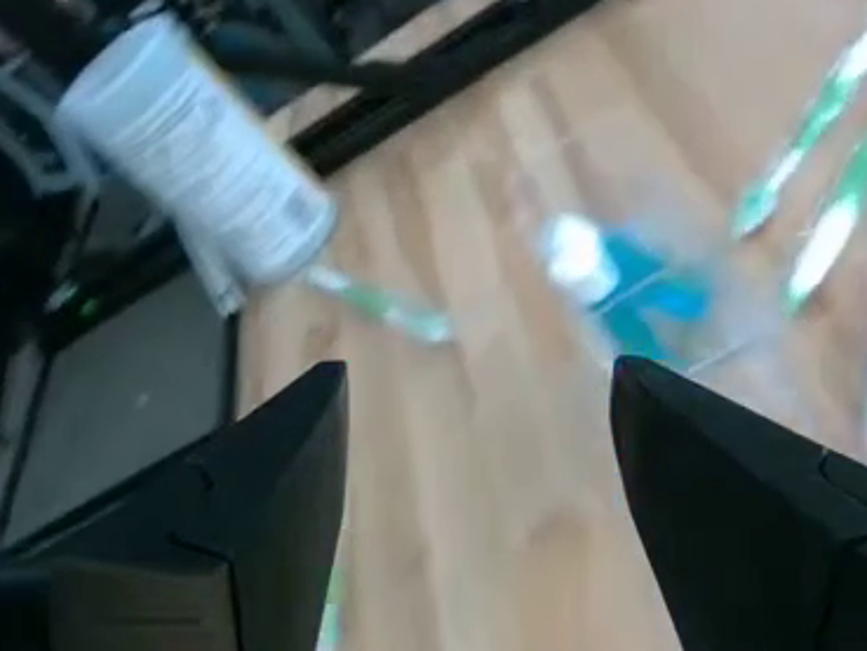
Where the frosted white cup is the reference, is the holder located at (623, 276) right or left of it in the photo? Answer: right
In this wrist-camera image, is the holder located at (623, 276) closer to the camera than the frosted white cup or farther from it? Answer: closer
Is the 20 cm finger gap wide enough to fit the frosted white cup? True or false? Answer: True.
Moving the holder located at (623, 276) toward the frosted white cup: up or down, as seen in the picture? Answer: up
